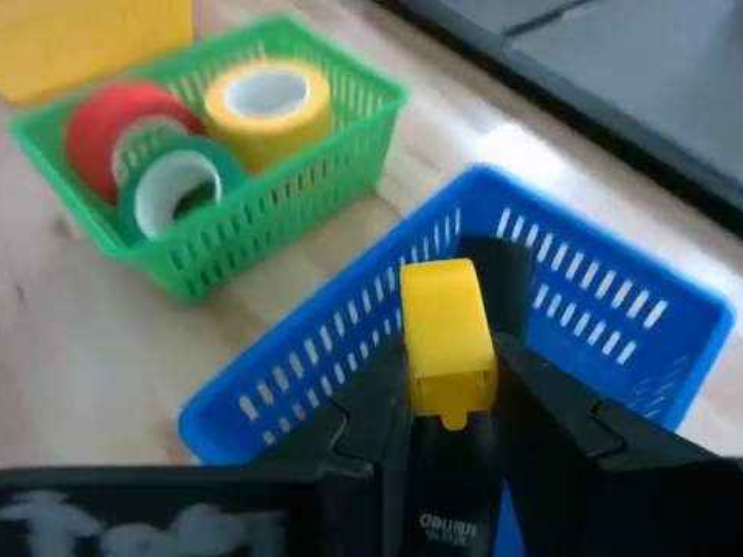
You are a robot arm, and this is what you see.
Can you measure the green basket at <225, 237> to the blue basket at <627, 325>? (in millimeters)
169 millimeters or so.
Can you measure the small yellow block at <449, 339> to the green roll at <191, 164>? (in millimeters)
185 millimeters or so.
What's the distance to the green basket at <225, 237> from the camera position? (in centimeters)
Looks like 21.6 centimeters.
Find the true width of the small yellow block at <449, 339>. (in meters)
I'd put it at 0.017 meters.
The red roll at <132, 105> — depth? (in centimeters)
It's about 22.5 centimeters away.
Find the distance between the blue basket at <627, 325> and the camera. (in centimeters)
Somewhere near 19.6 centimeters.
